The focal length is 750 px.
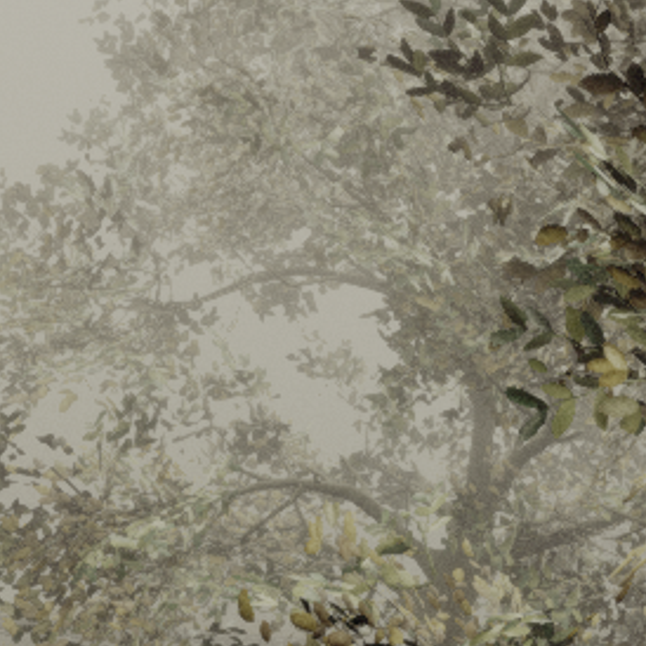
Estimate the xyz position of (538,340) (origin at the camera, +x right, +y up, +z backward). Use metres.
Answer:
(0.94, -0.07, -3.13)

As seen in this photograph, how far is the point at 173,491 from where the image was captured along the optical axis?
9.58m

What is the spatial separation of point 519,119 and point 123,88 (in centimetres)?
893

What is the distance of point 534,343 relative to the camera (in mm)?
3131

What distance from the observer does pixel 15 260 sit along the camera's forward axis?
847 centimetres

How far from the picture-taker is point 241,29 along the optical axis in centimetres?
850

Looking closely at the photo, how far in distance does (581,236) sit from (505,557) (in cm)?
735

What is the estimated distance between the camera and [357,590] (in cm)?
470

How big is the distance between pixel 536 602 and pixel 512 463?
1.87 meters

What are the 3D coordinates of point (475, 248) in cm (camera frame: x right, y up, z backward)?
(161, 79, -761)

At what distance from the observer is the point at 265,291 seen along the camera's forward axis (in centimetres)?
1346

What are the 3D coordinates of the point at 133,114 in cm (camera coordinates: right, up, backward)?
(-303, 352, -1296)

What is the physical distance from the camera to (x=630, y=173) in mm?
2733

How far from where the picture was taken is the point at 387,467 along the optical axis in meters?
13.7
